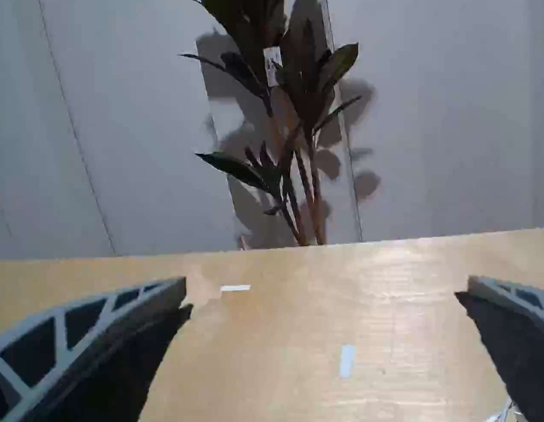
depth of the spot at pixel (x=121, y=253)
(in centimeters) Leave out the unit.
228
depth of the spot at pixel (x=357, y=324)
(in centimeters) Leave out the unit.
48
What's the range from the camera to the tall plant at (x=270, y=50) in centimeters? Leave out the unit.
135
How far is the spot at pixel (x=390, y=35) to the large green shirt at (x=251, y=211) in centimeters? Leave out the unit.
large green shirt not visible
